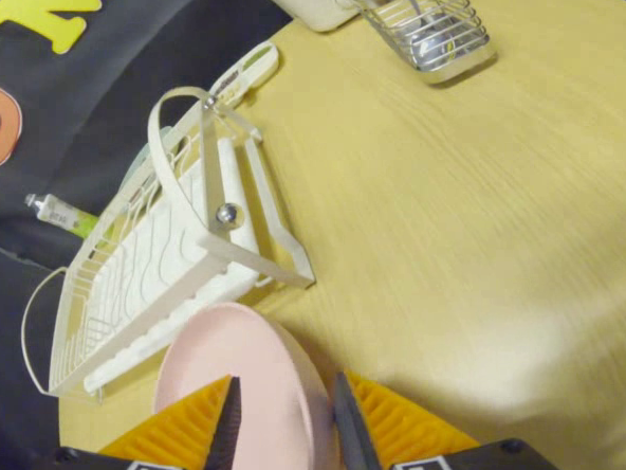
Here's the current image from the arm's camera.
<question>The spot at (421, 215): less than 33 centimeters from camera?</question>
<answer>Yes</answer>
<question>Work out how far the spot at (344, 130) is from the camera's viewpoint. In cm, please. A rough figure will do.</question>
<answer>Its depth is about 30 centimeters.</answer>
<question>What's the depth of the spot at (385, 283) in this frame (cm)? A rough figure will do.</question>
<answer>The spot at (385, 283) sits about 19 centimeters away.</answer>
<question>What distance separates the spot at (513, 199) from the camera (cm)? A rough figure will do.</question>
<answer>Roughly 16 centimeters.</answer>
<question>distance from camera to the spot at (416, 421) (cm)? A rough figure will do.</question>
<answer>The spot at (416, 421) sits about 10 centimeters away.</answer>
